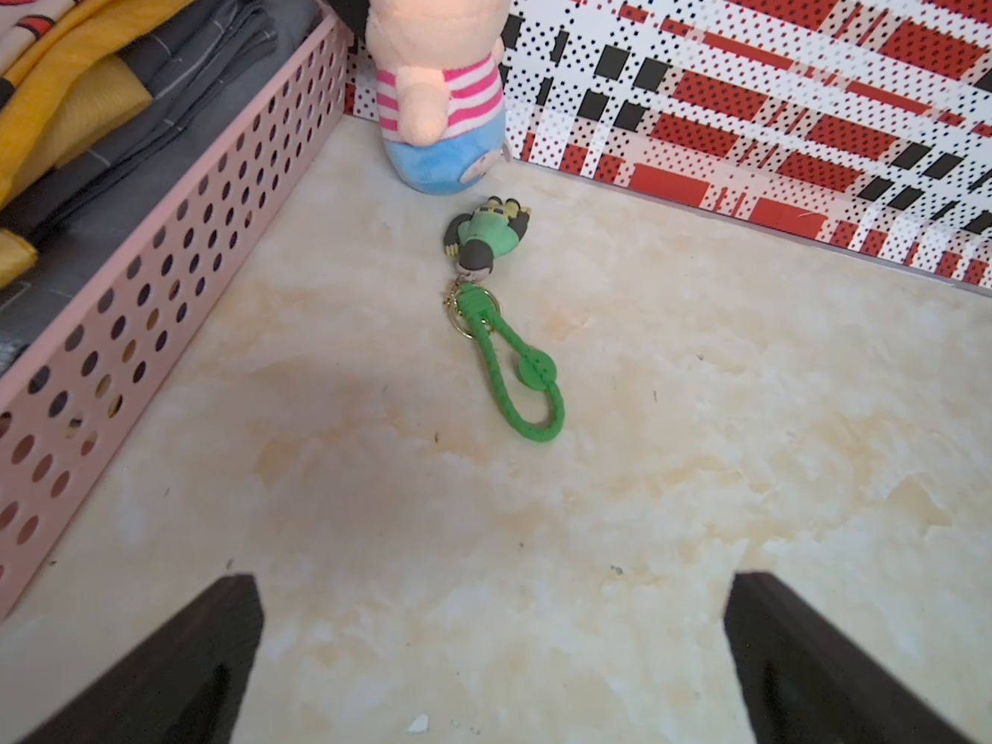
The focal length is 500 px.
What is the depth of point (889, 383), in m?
0.351
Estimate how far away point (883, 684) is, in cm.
6.7
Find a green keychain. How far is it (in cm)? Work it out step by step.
Location: (481, 237)
Endpoints: (478, 209), (518, 432)
Span in pixels = sqrt((518 - 478)**2 + (432 - 209)**2) = 227 px
Real span ~ 12.8 cm
Distance = focal length * real span / span in pixels = 500 * 12.8 / 227 = 28.2 cm
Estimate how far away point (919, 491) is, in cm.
30.3
